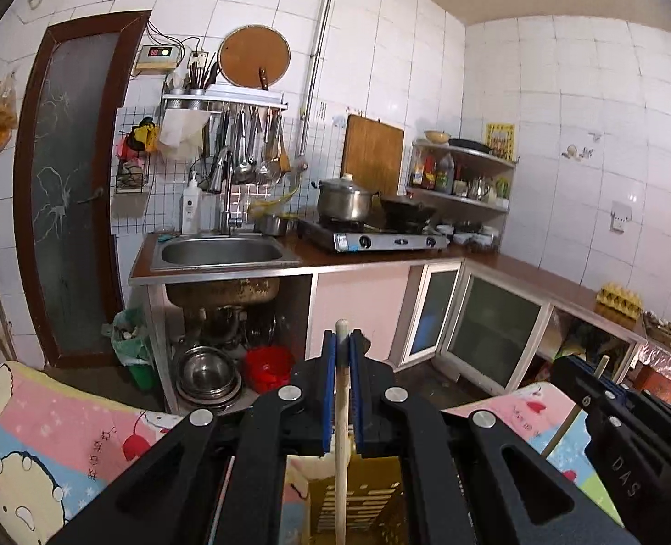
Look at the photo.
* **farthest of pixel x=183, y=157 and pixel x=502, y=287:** Pixel x=502, y=287.
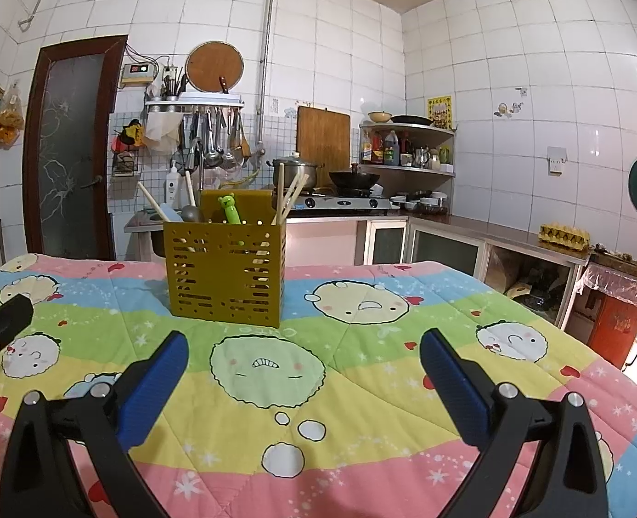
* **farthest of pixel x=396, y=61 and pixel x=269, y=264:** Pixel x=396, y=61.
